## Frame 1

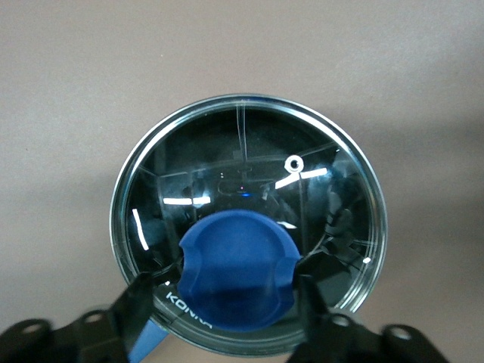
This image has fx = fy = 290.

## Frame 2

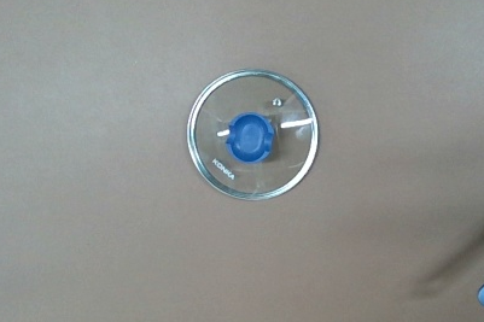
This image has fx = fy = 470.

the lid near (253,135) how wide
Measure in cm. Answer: Probably around 17.0 cm.
